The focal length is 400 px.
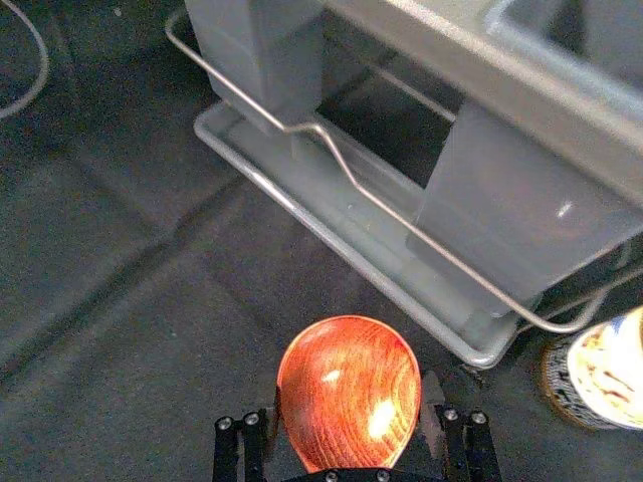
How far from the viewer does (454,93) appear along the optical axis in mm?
306

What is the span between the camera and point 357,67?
31.6 centimetres

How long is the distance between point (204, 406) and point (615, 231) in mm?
193

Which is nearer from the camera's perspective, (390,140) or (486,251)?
(486,251)

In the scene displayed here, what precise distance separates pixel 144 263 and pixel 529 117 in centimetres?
21.6

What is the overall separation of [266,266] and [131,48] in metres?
0.222

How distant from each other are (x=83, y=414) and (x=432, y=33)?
0.231 meters

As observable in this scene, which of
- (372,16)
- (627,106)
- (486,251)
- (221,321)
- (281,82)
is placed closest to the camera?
(627,106)

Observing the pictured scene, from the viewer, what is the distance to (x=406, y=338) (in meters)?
0.219

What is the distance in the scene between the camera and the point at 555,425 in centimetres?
20.1

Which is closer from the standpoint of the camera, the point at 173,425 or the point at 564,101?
the point at 564,101

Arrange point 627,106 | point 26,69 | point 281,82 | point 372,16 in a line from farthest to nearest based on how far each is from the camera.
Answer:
point 26,69 → point 281,82 → point 372,16 → point 627,106

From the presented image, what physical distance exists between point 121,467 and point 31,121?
0.243m

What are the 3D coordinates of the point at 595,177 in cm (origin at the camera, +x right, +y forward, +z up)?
(6.3, 9.0, 1.5)

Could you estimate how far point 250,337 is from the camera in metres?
0.219

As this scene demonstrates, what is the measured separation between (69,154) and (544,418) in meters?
0.332

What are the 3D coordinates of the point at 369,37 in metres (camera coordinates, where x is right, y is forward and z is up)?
(0.041, 0.330, 0.172)

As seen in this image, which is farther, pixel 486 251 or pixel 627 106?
pixel 486 251

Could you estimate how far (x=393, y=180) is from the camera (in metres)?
0.248

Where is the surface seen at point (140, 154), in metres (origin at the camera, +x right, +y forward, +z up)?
(-0.124, 0.270, 0.060)

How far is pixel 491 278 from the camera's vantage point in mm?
161

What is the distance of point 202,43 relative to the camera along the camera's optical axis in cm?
20.4

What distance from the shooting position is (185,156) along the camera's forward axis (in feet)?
0.884
